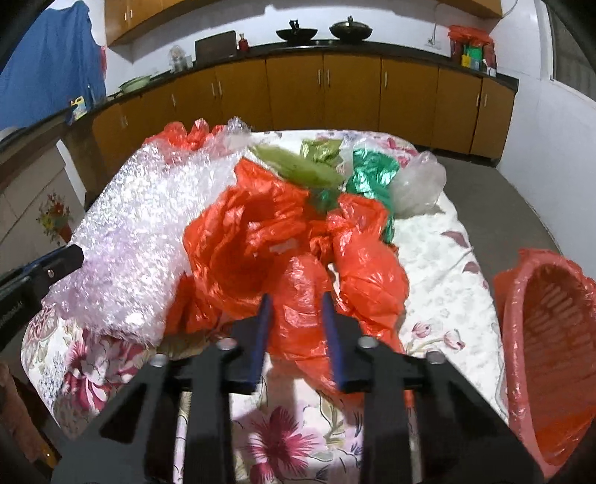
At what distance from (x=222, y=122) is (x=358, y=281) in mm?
1756

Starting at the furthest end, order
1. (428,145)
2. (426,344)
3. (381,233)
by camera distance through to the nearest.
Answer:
(428,145) > (381,233) > (426,344)

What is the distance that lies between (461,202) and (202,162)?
131.9 cm

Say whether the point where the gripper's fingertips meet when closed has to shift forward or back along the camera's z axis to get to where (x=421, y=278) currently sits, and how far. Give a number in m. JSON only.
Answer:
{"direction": "forward", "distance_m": 0.031}

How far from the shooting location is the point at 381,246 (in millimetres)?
141

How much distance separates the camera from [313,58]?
3.646 ft

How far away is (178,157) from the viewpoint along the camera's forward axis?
8.76 inches

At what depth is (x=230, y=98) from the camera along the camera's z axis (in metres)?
1.357

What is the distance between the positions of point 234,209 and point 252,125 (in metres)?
1.633

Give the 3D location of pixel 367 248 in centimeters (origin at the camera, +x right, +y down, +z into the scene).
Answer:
(4.4, 0.4, 13.7)

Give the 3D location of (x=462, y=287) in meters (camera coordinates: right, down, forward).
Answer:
(0.132, 0.037, 0.147)

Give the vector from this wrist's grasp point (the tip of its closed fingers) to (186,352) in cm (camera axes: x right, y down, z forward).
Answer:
(-7.9, 4.0, 0.5)

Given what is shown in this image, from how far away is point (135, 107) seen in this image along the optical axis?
128.4 cm

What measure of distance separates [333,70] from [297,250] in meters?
1.515

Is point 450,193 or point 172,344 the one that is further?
point 450,193

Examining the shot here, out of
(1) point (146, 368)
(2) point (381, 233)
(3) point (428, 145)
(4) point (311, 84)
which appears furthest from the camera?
(3) point (428, 145)

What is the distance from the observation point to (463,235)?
0.193 m

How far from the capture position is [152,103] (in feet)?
4.466

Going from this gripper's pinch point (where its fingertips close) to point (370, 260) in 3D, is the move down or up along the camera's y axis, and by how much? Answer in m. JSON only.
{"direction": "up", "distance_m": 0.026}

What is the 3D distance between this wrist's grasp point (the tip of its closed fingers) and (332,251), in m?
0.044

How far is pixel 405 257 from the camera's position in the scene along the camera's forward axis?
176mm

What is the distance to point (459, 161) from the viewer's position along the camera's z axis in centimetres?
138.5

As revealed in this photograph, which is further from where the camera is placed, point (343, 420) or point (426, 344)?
point (426, 344)

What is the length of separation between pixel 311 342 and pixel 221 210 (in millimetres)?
82

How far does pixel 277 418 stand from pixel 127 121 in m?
2.041

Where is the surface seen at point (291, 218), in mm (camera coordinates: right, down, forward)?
(-3, -15, 143)

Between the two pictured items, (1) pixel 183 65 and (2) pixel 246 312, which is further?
(1) pixel 183 65
